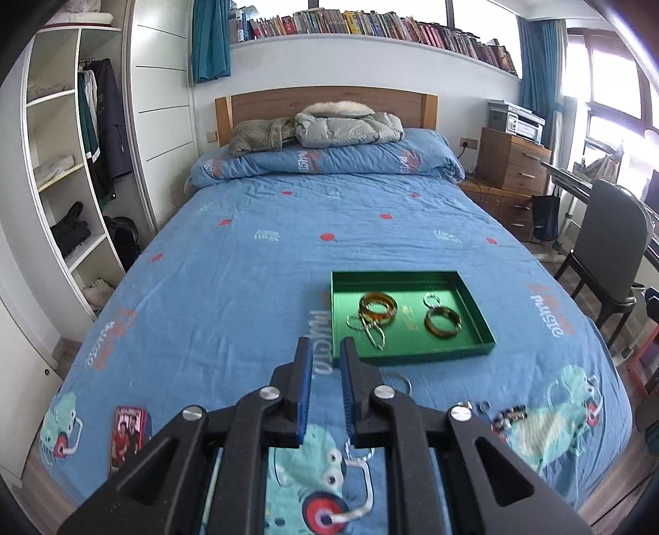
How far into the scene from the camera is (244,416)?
0.062 m

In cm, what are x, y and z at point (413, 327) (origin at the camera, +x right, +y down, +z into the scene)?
(16.7, 9.5, 45.6)

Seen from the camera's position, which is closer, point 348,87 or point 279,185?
point 279,185

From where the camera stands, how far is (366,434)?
6.5 cm

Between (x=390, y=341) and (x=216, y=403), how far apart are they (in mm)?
317

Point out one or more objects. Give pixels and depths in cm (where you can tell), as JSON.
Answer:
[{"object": "silver ring", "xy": [432, 299]}, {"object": "chain", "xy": [370, 331]}, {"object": "green tray", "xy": [416, 357], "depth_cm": 37.9}]

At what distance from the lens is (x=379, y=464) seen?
0.274 m

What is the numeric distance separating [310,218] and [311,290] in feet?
1.194

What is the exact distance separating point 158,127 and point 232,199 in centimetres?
81.6

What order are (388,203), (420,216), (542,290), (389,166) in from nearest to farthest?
(542,290) → (420,216) → (388,203) → (389,166)

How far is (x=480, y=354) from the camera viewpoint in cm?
38.8

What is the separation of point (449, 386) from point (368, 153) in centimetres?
120.5

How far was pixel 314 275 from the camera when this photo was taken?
58.6cm

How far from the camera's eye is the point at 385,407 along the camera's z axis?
7.1 centimetres

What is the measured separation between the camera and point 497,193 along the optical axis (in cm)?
144.3

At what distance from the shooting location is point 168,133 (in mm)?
1191

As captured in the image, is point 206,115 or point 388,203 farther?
point 206,115

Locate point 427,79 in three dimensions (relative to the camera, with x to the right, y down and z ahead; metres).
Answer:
(0.735, -1.435, 1.300)
